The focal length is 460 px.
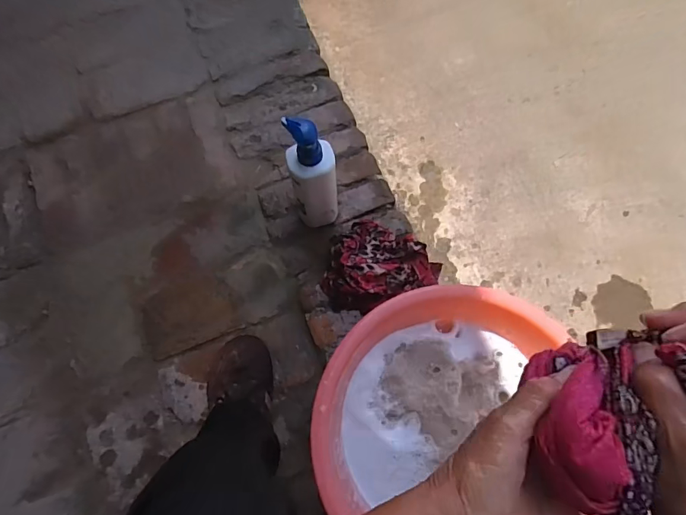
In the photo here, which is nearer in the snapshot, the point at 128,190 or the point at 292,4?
the point at 128,190

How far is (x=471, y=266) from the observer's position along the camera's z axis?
0.853 meters

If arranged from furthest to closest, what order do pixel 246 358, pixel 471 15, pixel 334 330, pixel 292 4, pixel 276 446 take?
pixel 471 15, pixel 292 4, pixel 334 330, pixel 246 358, pixel 276 446

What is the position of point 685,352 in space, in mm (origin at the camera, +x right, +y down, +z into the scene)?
(172, 48, 231)

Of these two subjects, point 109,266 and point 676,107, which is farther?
point 676,107

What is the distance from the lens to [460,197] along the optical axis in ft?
2.928

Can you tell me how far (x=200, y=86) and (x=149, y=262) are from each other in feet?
1.188

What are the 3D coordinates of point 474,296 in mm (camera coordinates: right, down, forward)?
(177, 53, 618)

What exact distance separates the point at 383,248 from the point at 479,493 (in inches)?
19.69

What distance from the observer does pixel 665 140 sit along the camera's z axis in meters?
0.938

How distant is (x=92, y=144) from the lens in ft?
2.774

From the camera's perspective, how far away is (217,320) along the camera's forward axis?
29.49 inches

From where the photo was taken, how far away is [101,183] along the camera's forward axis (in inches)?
32.81

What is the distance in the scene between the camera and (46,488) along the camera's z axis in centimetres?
66.7

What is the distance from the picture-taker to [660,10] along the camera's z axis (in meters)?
1.037

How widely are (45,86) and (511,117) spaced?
0.926 meters

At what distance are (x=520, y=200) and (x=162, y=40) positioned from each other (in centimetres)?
78.4

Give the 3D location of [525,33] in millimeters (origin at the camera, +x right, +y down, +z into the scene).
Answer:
(405, -496, 1012)

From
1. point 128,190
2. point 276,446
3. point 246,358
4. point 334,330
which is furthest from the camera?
point 128,190

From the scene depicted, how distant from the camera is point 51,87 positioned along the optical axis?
0.868m

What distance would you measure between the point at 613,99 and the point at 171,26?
928 mm

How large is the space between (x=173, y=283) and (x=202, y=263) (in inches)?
2.33
